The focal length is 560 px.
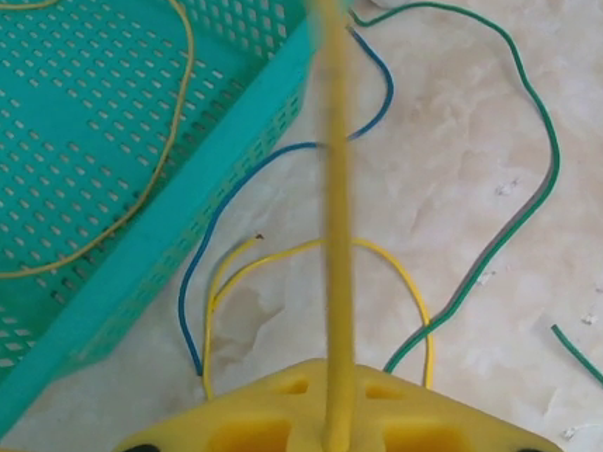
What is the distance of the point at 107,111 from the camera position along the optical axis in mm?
353

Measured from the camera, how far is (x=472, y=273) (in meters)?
0.28

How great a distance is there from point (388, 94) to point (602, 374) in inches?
7.33

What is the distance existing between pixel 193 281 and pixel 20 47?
0.714 ft

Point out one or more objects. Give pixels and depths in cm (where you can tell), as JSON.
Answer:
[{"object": "thin yellow wire", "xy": [338, 268]}, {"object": "long dark green wire", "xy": [554, 164]}, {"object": "teal perforated plastic basket", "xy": [62, 353], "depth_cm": 20.1}]

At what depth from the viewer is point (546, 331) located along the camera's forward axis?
0.885 feet

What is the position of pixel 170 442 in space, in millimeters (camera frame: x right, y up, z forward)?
(-15, -26, 68)

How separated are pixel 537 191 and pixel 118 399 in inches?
9.78

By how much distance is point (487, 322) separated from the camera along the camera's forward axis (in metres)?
0.28

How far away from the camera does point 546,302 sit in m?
0.27

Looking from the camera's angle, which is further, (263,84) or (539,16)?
(539,16)

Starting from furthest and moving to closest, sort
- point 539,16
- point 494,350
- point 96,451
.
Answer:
point 539,16 → point 96,451 → point 494,350

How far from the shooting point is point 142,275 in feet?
0.68

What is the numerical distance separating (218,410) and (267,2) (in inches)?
9.98

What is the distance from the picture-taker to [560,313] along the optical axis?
27.1cm

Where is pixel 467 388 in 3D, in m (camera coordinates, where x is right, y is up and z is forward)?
(0.081, -0.079, 0.269)

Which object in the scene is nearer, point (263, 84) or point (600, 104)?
point (263, 84)

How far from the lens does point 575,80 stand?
0.31 metres
